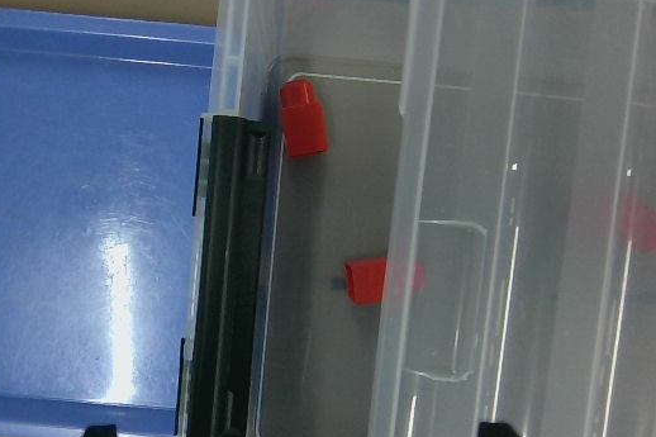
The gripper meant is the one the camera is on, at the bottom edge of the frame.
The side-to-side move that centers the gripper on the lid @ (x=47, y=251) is 7.2 inches to the left.
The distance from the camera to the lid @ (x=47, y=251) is 18.8 inches.
